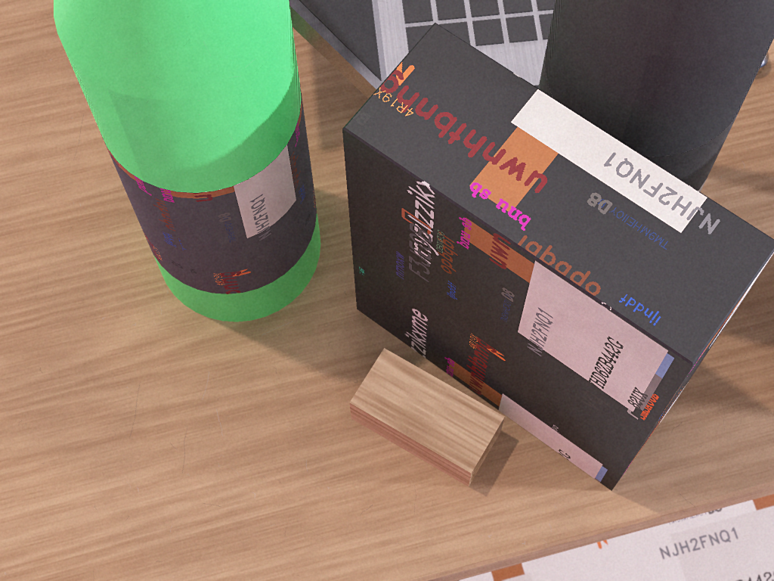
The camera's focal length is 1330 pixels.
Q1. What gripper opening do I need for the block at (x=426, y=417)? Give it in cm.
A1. about 3.9 cm

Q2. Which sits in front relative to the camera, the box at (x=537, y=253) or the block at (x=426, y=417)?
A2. the box

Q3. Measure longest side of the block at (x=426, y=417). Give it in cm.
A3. about 7.1 cm

